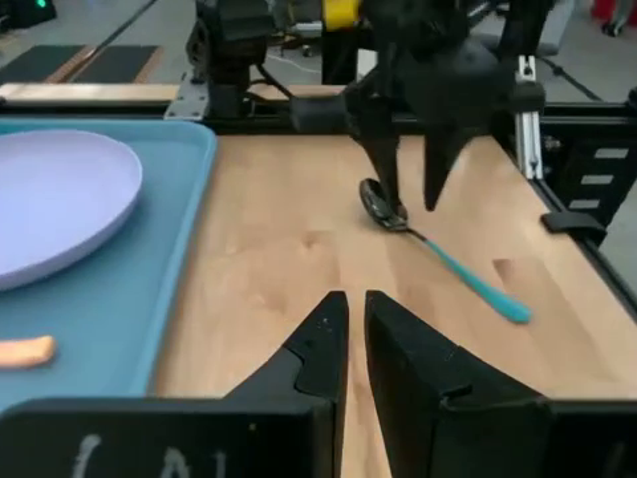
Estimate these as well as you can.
Determine whether the gripper fingers lie to the left or right of the light blue handle at [506, 306] in image coordinates.
left

Direction check: does moving the orange handle at [1, 353] to the light blue handle at [506, 306] mean going left or right in the image?
right

